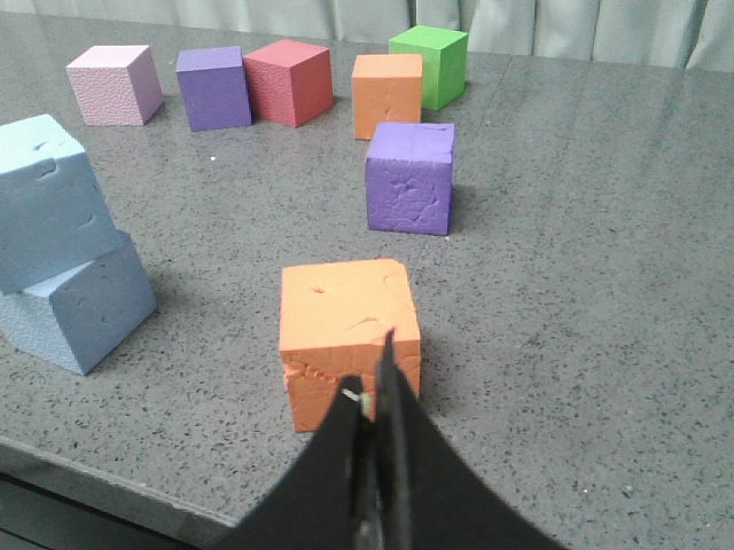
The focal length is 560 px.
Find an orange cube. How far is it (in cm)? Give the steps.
Pixel: (340, 308)
Edge pixels: (280, 350), (419, 338)
Size in the image = sqrt((419 - 280)**2 + (350 - 338)**2) = 140 px
Real size ~ 6.2 cm
Distance from the camera = focal length * real size / size in the image = 560 * 6.2 / 140 = 24.8 cm
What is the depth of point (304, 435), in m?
0.282
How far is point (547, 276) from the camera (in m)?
0.371
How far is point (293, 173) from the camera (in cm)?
48.9
